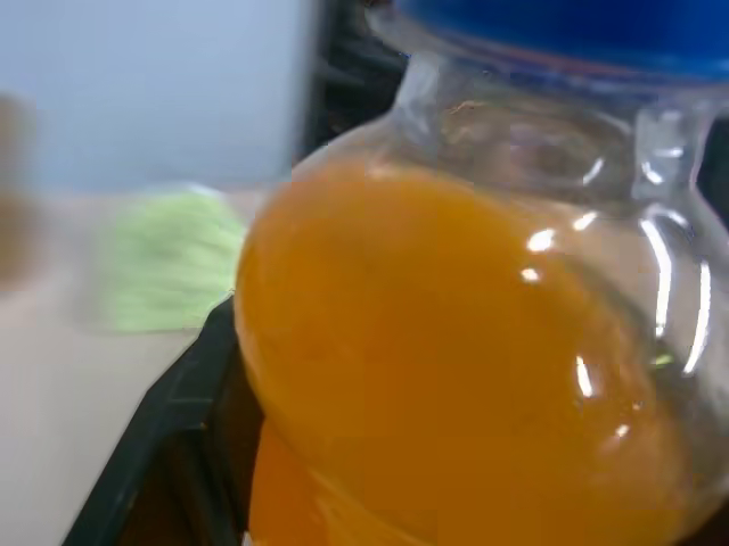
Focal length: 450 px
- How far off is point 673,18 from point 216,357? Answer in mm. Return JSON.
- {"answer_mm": 91}
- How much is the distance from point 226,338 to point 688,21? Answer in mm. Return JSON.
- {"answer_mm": 92}
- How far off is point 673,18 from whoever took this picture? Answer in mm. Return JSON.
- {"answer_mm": 74}
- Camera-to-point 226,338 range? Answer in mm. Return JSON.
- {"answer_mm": 66}
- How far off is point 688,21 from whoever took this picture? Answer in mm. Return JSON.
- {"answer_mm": 75}
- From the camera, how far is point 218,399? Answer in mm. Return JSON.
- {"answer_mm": 59}
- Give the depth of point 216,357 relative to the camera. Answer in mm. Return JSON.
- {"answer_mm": 63}
